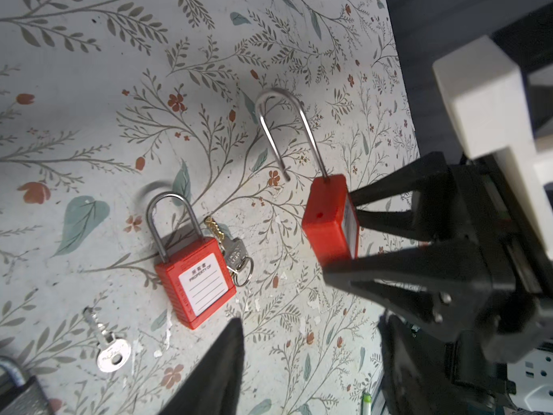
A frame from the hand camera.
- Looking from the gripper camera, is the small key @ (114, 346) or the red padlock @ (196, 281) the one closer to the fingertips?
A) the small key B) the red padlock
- B) the red padlock
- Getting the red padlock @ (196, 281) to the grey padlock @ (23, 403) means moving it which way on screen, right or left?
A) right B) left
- B) left
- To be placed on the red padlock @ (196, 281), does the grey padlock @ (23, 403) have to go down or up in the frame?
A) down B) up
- B) up
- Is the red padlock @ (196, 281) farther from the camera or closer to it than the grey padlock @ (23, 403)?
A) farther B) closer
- A) farther
